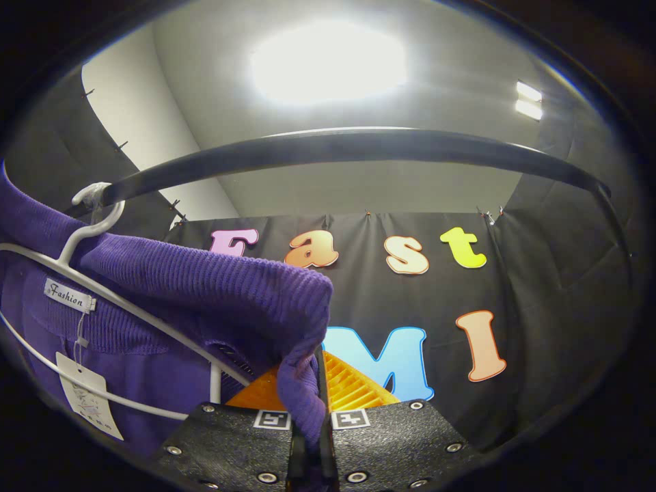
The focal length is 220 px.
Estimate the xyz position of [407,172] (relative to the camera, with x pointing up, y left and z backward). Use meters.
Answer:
(0.890, -0.863, -2.121)

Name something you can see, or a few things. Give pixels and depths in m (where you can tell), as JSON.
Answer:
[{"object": "white hanger", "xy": [134, 311]}, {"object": "sweater", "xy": [201, 286], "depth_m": 0.091}, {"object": "black rail", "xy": [351, 147], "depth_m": 0.079}]

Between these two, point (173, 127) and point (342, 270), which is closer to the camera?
point (342, 270)

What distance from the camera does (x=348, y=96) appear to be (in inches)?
49.98

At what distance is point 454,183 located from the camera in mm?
2139

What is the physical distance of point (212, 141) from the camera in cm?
169.7

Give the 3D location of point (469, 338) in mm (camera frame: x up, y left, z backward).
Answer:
(-305, -428, -496)

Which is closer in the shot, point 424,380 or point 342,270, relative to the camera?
point 424,380

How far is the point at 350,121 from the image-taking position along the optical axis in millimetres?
1483

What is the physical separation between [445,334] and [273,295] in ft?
2.07

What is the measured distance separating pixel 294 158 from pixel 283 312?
0.258 ft

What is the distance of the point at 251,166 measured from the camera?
0.09m

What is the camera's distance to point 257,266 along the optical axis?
9.8 cm

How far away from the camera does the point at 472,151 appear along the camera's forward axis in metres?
0.07

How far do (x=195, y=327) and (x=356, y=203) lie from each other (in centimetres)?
258.1

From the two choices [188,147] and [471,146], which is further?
[188,147]

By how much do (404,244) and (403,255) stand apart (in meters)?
0.08

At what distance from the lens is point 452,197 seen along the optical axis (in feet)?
7.58
